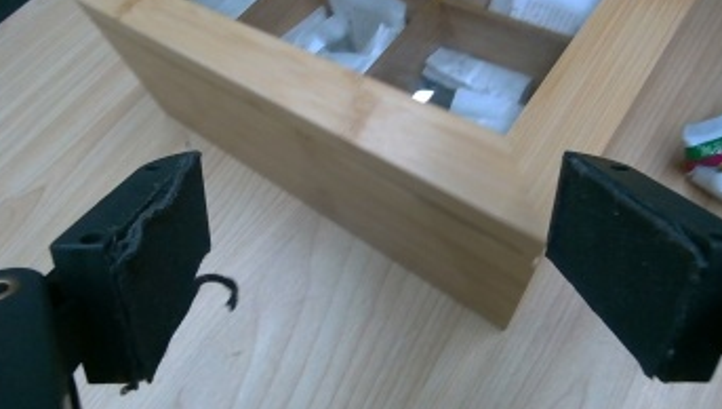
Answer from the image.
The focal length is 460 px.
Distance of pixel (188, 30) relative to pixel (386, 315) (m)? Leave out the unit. 0.14
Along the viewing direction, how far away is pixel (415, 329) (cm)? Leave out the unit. 19
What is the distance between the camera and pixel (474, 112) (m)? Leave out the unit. 0.18
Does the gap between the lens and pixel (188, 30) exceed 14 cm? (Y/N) Y
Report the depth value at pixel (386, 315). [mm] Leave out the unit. 200
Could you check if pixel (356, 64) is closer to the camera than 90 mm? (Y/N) N
